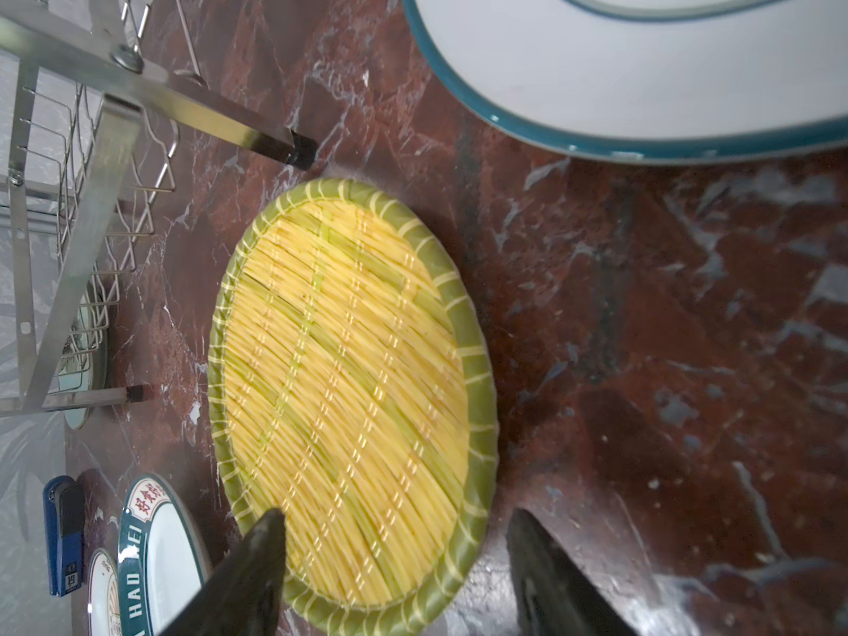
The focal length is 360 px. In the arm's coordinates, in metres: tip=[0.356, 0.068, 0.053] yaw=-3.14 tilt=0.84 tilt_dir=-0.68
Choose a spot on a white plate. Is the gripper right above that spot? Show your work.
White plate: pixel (771, 78)
Spot straight below the gripper: (450, 485)
Error right in the picture ≈ 0.076 m
Error up in the picture ≈ 0.096 m
Picture right, in the arm's axes = (cos(yaw), sin(yaw)) = (cos(-3.14), sin(-3.14)) = (-1.000, -0.002)
Picture up, in the arm's axes = (-sin(yaw), cos(yaw)) = (0.002, -1.000)
Move = error right × picture right + error up × picture up = 0.076 × (-1.000, -0.002) + 0.096 × (0.002, -1.000) = (-0.076, -0.096) m
Target = tip + move = (0.356, 0.068) + (-0.076, -0.096) = (0.280, -0.028) m
Distance to move = √((-0.076)² + (-0.096)²) = 0.122 m
Lined up (within 0.02 m)? 0.122 ≥ 0.02, so no
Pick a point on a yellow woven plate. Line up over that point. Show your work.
Yellow woven plate: pixel (354, 400)
Spot straight below the gripper: (450, 485)
Error right in the picture ≈ -0.056 m
Error up in the picture ≈ 0.018 m
Picture right, in the arm's axes = (cos(yaw), sin(yaw)) = (cos(-3.14), sin(-3.14)) = (-1.000, -0.002)
Picture up, in the arm's axes = (-sin(yaw), cos(yaw)) = (0.002, -1.000)
Move = error right × picture right + error up × picture up = -0.056 × (-1.000, -0.002) + 0.018 × (0.002, -1.000) = (0.056, -0.018) m
Target = tip + move = (0.356, 0.068) + (0.056, -0.018) = (0.412, 0.050) m
Distance to move = √(0.056² + (-0.018)²) = 0.059 m
Already lined up (within 0.02 m)? 0.059 ≥ 0.02, so no
